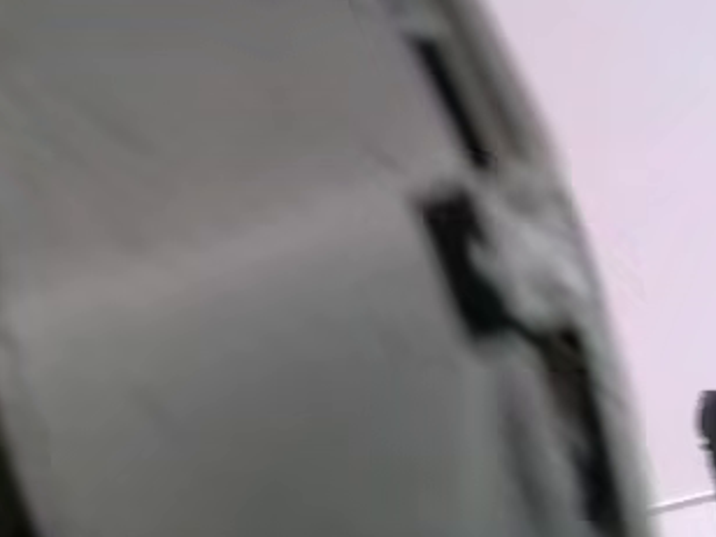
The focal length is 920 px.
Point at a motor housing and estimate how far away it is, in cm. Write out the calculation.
Position in the image: (280, 384)
Edges: (12, 458), (600, 283)
Size in pixels = √((600 - 12)² + (458 - 283)²) = 613 px
Real size ≈ 4.3 cm
Distance = focal length · real size / size in pixels = 920 · 4.3 / 613 = 6.5 cm
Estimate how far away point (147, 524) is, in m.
0.062
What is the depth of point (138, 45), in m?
0.070
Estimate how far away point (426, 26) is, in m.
0.070
